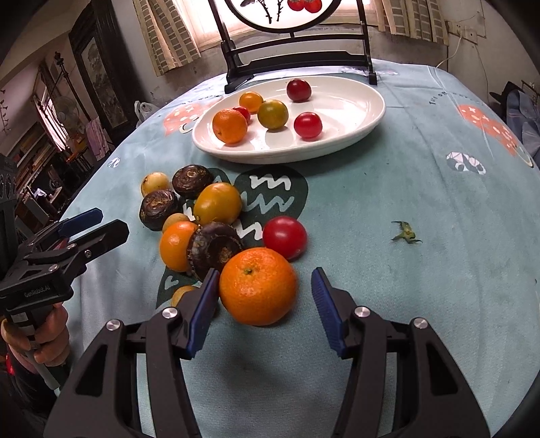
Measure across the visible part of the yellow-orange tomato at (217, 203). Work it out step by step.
Actual size ≈ 3.8 cm
Endpoints: (194, 203), (241, 203)
Apparent size = 241 - 194 = 47 px
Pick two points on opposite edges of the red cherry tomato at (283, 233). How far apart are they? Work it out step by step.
Actual size ≈ 3.1 cm
Endpoints: (266, 223), (306, 248)
Apparent size = √((306 - 266)² + (248 - 223)²) = 47 px
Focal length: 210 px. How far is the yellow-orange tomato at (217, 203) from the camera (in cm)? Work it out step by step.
Depth = focal length × actual size / apparent size = 210 × 3.8 / 47 = 17.0 cm
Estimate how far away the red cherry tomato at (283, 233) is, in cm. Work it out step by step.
Depth = focal length × actual size / apparent size = 210 × 3.1 / 47 = 13.9 cm
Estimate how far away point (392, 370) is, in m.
0.076
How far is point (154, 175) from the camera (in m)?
0.211
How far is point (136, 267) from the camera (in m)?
0.170
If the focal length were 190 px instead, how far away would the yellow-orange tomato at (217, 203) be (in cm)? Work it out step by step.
Depth = focal length × actual size / apparent size = 190 × 3.8 / 47 = 15.4 cm
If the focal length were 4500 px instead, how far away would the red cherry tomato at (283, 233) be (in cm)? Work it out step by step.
Depth = focal length × actual size / apparent size = 4500 × 3.1 / 47 = 296.8 cm
